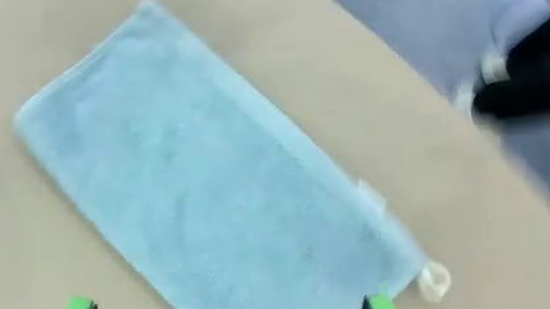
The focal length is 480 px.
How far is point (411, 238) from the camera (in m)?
0.38
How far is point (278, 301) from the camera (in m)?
0.37
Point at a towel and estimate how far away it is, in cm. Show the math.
Location: (211, 199)
Endpoints: (140, 272), (289, 120)
Size in pixels = √((289 - 140)² + (272 - 120)²) = 213 px
Physical size ≈ 17.8 cm
Depth = focal length × physical size / size in pixels = 480 × 17.8 / 213 = 40.1 cm
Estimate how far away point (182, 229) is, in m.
0.39
